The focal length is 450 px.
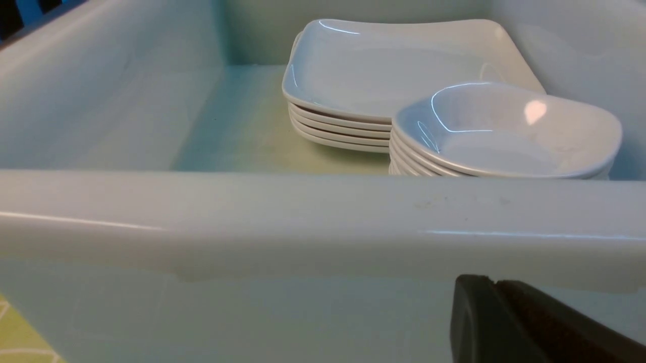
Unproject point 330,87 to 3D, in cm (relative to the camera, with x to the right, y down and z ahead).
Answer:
(0.5, -9.8, 44.8)

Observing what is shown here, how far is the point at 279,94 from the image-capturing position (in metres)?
0.532

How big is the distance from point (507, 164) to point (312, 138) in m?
0.164

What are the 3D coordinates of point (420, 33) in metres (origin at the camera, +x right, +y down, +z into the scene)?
(0.113, -0.183, 0.543)

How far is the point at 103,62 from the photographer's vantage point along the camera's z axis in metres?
0.302

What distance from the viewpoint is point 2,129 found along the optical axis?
21.5 centimetres

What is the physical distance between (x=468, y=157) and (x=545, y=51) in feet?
0.633

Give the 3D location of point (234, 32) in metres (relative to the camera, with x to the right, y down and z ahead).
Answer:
(-0.114, -0.196, 0.578)

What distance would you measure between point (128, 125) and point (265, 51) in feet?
0.969

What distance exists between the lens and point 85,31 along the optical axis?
0.936ft

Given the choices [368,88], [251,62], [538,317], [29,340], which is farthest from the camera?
[251,62]

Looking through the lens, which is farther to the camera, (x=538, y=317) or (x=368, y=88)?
(x=368, y=88)

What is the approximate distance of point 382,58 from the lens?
0.505 m

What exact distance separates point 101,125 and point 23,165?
0.078 m

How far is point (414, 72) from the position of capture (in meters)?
0.478

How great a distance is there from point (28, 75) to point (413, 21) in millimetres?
447

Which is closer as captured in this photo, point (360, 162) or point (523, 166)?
point (523, 166)

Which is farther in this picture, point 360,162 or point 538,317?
point 360,162

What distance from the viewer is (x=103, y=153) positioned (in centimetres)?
30.0

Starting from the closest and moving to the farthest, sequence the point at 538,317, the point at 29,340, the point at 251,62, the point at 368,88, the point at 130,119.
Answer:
the point at 538,317 < the point at 29,340 < the point at 130,119 < the point at 368,88 < the point at 251,62

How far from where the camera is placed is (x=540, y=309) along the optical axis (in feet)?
0.314

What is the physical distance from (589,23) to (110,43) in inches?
14.19

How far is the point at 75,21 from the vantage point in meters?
0.286
